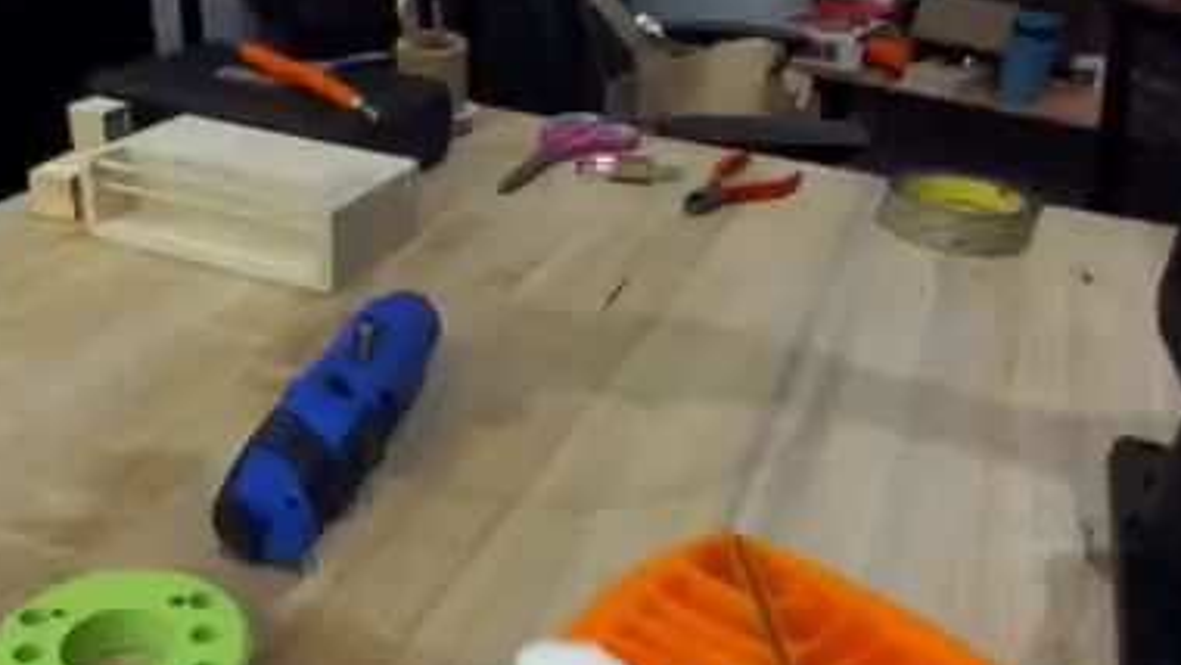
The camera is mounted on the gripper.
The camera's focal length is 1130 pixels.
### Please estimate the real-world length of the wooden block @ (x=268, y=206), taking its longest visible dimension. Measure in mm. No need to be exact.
210 mm.

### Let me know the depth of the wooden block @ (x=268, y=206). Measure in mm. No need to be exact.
680 mm.

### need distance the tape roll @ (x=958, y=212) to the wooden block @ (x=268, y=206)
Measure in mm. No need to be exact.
466 mm.

